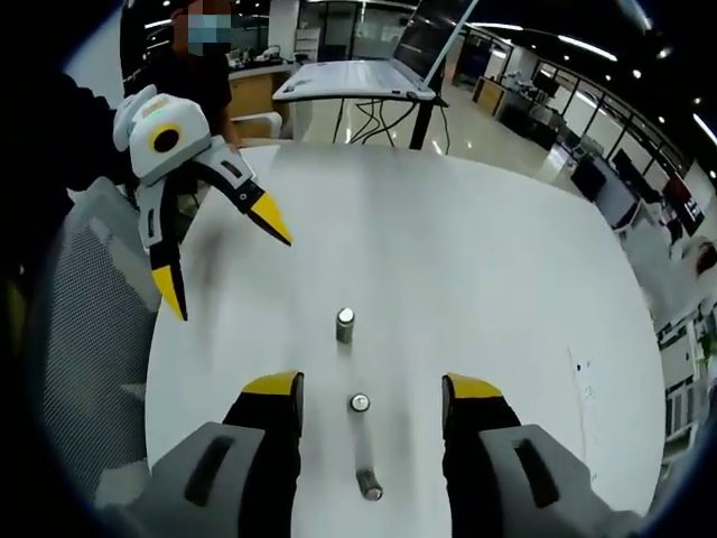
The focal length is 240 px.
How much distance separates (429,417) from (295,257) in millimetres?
235

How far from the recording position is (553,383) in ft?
0.72

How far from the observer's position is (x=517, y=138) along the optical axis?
311.2cm

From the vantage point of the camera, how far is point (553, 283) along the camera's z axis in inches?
12.37

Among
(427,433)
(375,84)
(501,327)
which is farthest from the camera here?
(375,84)

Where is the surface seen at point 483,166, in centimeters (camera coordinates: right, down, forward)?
(28.1, -25.8, 48.3)

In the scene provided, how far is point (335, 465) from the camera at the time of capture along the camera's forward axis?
0.16 m

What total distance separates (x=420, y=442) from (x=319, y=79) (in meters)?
0.57

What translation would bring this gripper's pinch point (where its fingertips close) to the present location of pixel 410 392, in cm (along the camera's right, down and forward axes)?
(3.9, 5.6, 8.4)

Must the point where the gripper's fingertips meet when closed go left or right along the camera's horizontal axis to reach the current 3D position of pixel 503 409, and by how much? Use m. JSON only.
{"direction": "right", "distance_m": 0.043}

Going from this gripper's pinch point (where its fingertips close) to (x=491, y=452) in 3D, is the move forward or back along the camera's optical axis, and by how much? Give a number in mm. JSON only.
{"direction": "back", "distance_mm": 83}

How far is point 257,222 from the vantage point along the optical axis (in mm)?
189

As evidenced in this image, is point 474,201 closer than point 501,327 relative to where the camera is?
No

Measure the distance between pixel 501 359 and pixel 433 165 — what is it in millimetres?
383

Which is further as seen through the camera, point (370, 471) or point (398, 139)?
point (398, 139)

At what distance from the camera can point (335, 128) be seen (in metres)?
2.12

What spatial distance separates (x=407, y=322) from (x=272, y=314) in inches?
5.72

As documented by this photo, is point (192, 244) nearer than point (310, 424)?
No

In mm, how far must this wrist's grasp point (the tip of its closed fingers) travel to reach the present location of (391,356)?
107

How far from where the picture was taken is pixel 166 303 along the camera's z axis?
0.22 m

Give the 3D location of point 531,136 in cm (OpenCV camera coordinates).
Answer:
(306.4, -255.3, 306.9)

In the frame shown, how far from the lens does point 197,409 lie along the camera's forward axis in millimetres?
165

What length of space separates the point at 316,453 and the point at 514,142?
435.4cm

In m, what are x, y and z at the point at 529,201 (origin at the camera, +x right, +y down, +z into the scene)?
(0.378, -0.168, 0.440)

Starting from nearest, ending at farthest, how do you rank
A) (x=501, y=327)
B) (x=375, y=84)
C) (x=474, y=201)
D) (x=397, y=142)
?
1. (x=501, y=327)
2. (x=375, y=84)
3. (x=474, y=201)
4. (x=397, y=142)

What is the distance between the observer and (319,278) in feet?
0.88

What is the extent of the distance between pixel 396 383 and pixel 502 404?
0.16 metres
